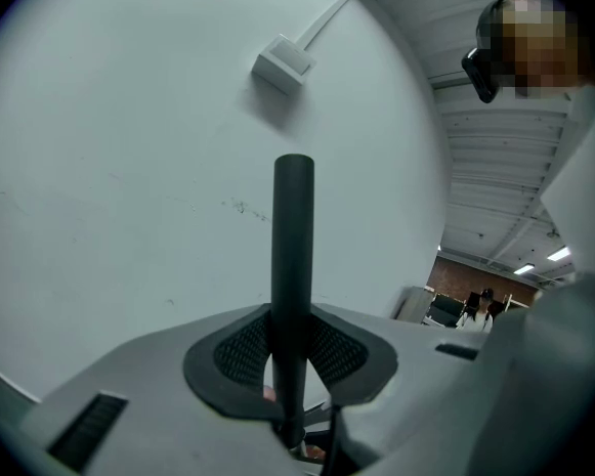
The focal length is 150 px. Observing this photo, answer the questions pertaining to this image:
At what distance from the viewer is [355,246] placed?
1.419 feet

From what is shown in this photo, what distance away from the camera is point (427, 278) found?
135.8 centimetres

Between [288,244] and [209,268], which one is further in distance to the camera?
[209,268]

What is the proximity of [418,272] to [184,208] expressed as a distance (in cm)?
137.2

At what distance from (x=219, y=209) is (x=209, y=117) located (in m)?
0.14

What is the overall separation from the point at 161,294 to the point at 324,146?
407mm

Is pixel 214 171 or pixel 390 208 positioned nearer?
pixel 214 171

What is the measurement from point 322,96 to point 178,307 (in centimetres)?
49.8

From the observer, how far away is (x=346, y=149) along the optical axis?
1.082 ft

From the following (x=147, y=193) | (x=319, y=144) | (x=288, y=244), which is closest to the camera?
(x=288, y=244)

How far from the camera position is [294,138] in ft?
0.83

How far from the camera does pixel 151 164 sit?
0.15 metres

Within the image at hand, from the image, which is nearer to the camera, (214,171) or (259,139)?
(214,171)

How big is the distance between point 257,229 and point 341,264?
0.26m

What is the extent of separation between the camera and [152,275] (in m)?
0.18

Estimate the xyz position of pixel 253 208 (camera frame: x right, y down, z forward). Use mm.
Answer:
(-73, -49, 247)

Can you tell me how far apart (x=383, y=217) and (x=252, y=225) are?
1.448 ft

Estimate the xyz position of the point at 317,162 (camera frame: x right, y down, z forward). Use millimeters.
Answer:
(43, -155, 295)

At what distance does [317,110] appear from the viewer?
264 mm

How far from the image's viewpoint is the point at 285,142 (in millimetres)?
248

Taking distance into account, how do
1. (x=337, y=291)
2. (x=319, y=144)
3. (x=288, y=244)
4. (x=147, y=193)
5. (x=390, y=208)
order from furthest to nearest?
(x=390, y=208) → (x=337, y=291) → (x=319, y=144) → (x=147, y=193) → (x=288, y=244)

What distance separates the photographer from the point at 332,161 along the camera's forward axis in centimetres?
31.4

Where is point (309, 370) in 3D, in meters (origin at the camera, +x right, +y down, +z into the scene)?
(0.051, 0.500, 0.486)
